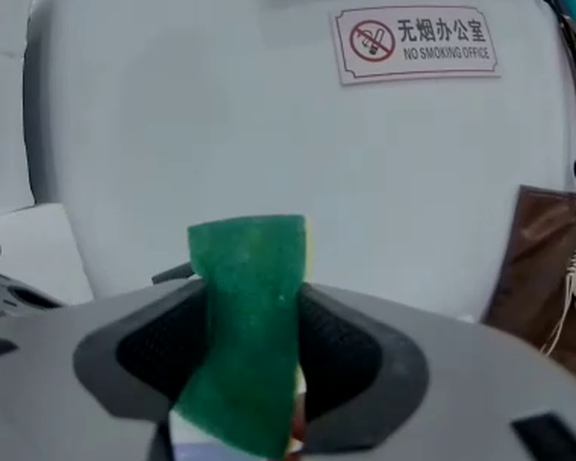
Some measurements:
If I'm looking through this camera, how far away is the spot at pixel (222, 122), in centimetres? Approximately 30.3 centimetres
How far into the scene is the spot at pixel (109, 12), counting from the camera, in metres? Approximately 0.233 metres
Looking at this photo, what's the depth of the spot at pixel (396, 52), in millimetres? Approximately 246 millimetres
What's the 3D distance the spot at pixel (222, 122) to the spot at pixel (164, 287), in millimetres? Approximately 281 millimetres
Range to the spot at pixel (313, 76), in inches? Approximately 10.6 inches
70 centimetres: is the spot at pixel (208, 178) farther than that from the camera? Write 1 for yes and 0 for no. 0
